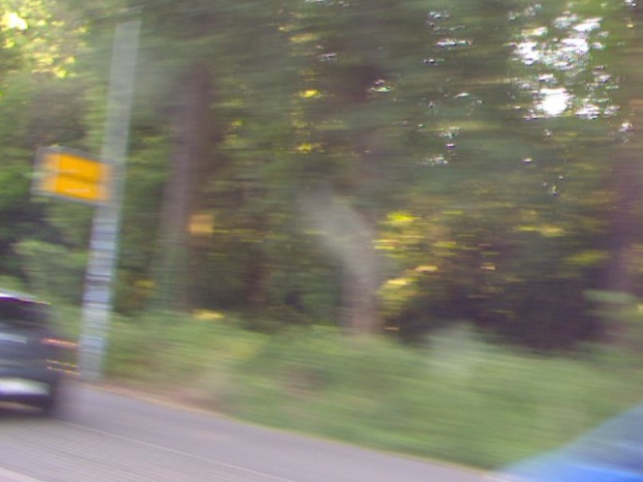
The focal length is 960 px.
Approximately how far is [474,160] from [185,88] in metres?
6.43

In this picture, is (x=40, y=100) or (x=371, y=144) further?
(x=40, y=100)

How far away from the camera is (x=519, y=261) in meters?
22.4

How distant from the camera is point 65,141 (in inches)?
1544

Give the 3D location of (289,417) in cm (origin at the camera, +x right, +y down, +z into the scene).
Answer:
(-42, 229, 1325)

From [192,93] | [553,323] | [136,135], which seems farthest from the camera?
[553,323]

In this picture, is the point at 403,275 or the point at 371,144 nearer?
the point at 371,144

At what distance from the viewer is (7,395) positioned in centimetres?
1135

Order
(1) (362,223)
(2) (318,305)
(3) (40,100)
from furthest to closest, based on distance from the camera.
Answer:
(3) (40,100), (2) (318,305), (1) (362,223)

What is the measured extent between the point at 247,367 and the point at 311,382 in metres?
1.88

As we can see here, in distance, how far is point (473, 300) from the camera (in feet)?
85.3

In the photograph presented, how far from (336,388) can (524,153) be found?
14.7ft

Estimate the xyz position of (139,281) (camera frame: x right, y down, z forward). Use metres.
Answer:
(-4.07, 0.98, 24.25)

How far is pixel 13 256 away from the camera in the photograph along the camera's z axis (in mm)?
23414

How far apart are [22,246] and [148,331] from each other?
5301 mm

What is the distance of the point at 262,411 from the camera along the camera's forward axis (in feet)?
43.8

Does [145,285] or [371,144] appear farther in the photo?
[145,285]

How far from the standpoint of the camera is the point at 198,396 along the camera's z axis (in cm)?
1451

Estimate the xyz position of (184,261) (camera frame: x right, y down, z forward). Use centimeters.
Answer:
(-249, 42, 1964)

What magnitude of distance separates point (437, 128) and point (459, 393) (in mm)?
4132

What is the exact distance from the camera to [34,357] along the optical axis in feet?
38.0

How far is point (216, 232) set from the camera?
65.3ft

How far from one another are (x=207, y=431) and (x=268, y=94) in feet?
13.9
